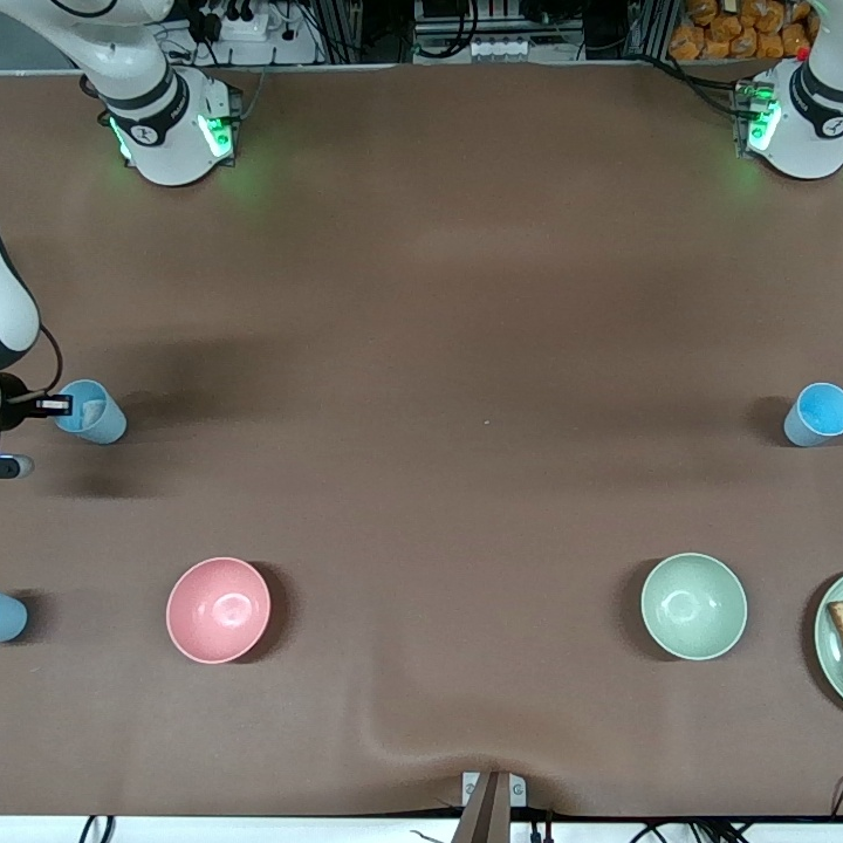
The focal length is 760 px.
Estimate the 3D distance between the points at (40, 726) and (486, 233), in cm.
93.8
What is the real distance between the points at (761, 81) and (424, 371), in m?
0.734
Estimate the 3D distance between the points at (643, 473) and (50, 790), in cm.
87.9
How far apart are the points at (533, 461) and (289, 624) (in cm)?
40.4
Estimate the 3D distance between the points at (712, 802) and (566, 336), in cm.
66.2
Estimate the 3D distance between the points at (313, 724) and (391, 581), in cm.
20.5
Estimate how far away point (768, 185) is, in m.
1.258
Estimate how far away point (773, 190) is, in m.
1.257
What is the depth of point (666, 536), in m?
1.060
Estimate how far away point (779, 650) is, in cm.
100.6
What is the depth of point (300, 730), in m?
0.987
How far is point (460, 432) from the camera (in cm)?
112.0
